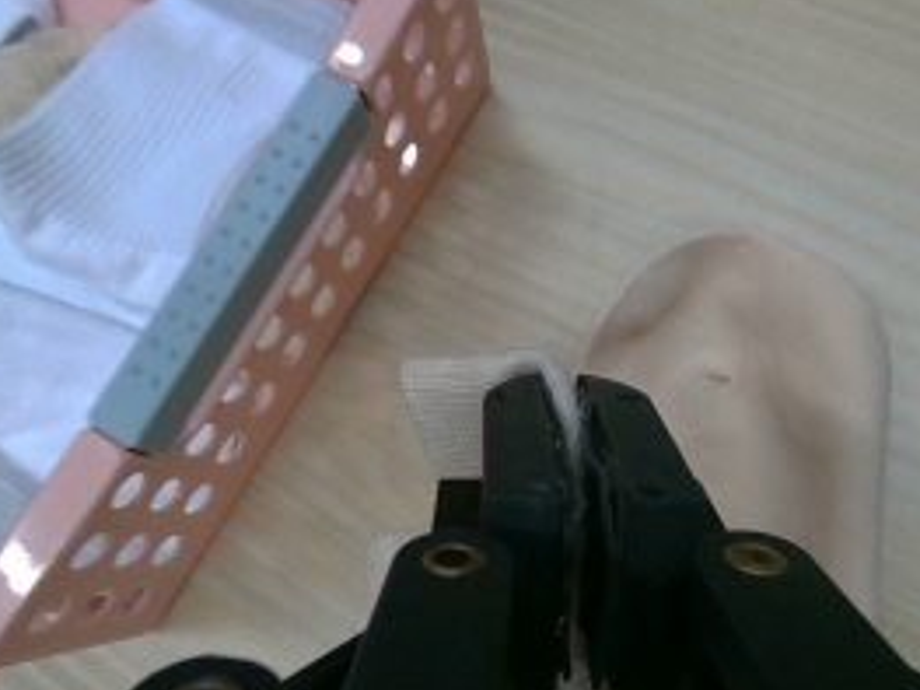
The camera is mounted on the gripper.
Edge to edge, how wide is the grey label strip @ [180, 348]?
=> 0.5 inches
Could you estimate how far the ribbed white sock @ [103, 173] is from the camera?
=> 8.8 inches
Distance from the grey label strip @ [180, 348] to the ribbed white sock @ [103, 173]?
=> 4.7 inches
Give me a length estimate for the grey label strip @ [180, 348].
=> 3.0 inches
